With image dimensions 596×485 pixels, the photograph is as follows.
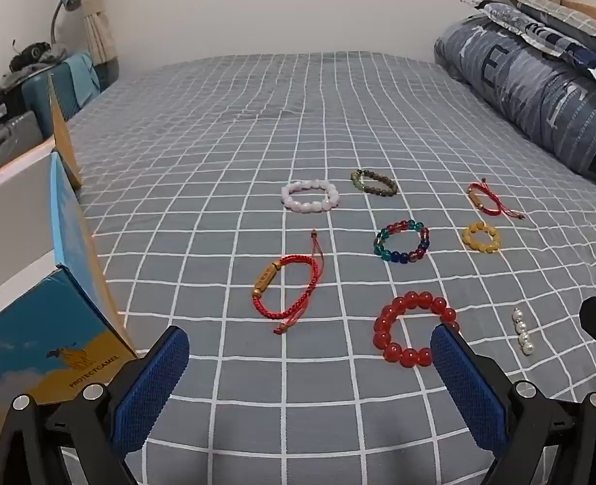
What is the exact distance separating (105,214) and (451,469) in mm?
469

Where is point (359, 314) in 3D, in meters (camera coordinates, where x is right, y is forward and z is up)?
(0.050, 0.241, -0.060)

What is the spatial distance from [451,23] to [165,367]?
1.440 metres

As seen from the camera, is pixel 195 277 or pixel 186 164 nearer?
pixel 195 277

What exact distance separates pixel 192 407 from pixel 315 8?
4.229 ft

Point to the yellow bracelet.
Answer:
(481, 236)

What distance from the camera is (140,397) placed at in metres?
0.069

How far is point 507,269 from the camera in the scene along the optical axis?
0.890 ft

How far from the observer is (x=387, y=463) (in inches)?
5.75

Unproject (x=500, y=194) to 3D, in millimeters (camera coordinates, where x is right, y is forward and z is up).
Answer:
(309, 381, 75)

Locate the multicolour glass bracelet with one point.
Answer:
[401, 244]

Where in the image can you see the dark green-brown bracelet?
[373, 182]

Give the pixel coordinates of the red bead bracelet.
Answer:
[414,327]

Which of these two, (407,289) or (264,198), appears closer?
(407,289)

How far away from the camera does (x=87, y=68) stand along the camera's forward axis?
0.862 metres

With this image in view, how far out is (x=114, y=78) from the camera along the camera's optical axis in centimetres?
107.8

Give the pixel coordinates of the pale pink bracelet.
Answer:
[310, 195]

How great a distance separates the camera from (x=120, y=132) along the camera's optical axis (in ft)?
2.135

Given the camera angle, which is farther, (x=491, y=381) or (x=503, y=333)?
(x=503, y=333)

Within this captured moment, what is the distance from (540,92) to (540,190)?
0.375 m

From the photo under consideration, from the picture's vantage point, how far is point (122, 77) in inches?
42.66

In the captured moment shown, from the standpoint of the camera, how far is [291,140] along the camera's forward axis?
53.0cm
